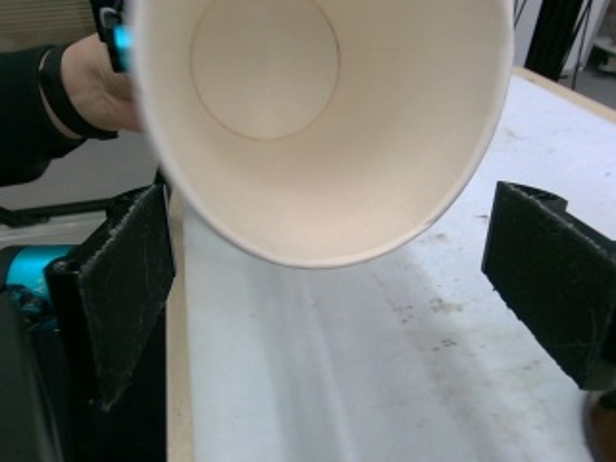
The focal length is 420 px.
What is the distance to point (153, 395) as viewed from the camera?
0.247 meters

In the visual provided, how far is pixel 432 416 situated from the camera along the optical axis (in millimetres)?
231

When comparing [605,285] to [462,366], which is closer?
[605,285]

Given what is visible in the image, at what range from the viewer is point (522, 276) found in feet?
0.316

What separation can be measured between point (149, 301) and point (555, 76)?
1596 mm

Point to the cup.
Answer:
[322, 116]

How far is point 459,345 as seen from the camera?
0.267 meters

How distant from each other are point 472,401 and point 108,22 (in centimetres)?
25.3

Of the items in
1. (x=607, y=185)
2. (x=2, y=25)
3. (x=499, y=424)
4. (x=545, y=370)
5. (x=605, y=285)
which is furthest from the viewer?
(x=2, y=25)

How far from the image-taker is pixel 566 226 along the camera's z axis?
0.083m

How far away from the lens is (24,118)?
0.982 feet

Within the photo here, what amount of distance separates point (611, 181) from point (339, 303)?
1.013ft

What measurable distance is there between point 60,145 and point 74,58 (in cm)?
7.8

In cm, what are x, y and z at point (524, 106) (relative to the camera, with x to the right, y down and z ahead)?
(28.4, -16.3, 55.4)

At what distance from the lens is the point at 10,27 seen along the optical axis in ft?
5.045

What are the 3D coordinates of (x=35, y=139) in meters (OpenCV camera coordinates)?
(-0.208, -0.070, 0.311)

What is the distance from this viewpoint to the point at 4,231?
1727 millimetres

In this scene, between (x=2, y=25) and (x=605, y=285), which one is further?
(x=2, y=25)
